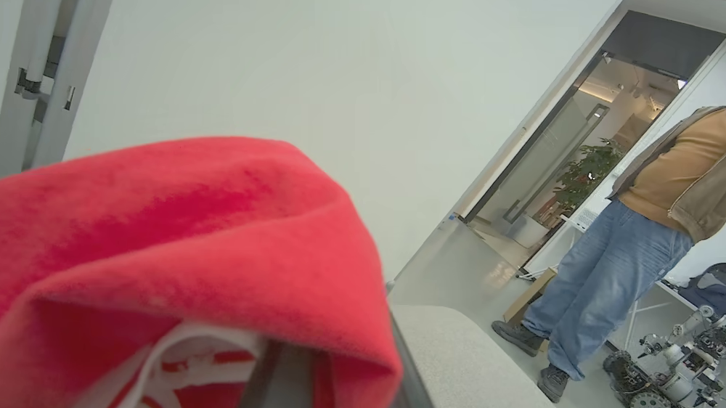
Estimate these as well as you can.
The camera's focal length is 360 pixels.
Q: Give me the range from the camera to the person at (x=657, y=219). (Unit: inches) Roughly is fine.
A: 74 in
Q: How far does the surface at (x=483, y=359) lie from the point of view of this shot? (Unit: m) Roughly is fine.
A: 0.79 m
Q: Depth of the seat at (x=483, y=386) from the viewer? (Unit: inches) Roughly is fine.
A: 27 in
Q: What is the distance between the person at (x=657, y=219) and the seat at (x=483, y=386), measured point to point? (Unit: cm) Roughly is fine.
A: 172 cm
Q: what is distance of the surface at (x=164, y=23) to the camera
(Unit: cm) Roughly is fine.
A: 48 cm
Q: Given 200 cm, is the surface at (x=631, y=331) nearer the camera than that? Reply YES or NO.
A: NO
